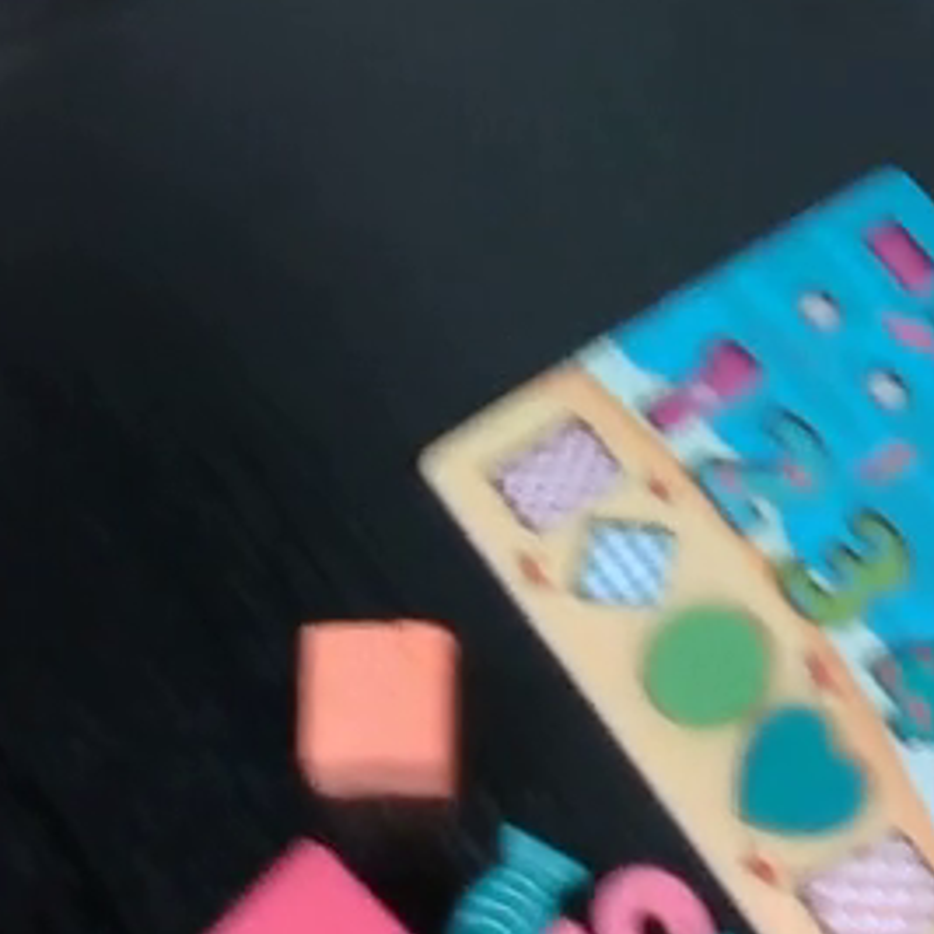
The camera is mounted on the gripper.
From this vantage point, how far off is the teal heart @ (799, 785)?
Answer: 57.1 centimetres
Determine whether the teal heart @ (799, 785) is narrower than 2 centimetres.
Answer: no
